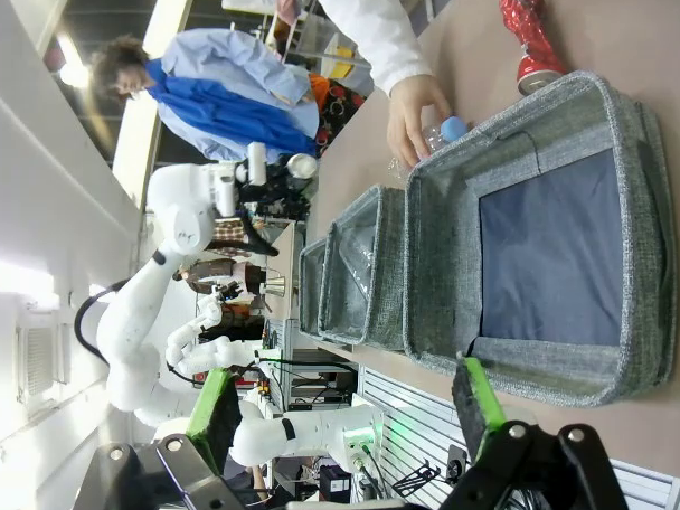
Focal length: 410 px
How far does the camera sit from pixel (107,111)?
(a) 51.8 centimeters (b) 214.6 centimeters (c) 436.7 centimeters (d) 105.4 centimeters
(c) 436.7 centimeters
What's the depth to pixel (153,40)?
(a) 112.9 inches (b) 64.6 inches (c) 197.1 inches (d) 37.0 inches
(c) 197.1 inches
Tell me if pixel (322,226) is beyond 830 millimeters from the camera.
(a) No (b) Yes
(b) Yes
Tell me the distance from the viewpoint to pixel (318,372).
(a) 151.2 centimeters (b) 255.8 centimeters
(b) 255.8 centimeters
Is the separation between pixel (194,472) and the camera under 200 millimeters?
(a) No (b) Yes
(b) Yes
